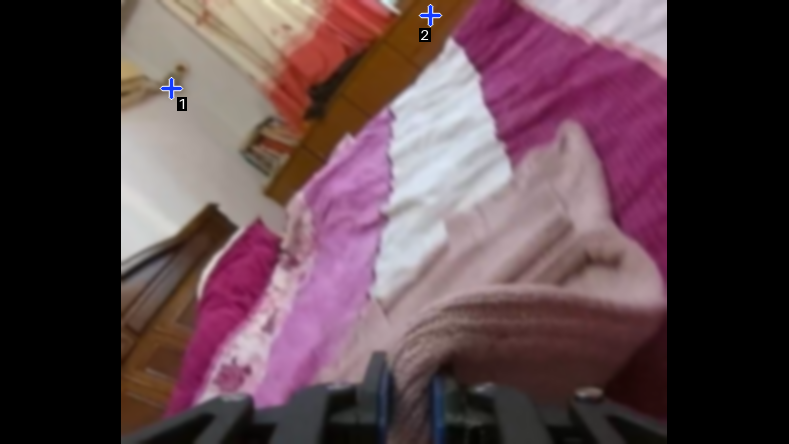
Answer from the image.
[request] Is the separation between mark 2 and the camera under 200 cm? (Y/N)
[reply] N
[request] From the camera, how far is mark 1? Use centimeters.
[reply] 302 cm
